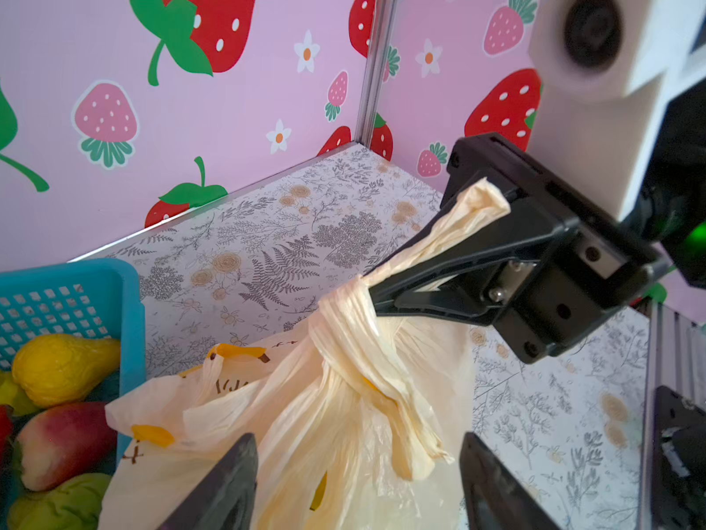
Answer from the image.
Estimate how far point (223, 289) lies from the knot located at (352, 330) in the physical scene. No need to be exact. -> 36 cm
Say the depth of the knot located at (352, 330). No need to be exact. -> 11 cm
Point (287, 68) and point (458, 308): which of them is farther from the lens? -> point (287, 68)
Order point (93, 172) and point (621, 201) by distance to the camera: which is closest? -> point (621, 201)
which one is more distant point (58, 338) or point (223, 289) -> point (223, 289)
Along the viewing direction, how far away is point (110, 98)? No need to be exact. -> 38 cm
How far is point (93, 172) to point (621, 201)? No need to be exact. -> 54 cm
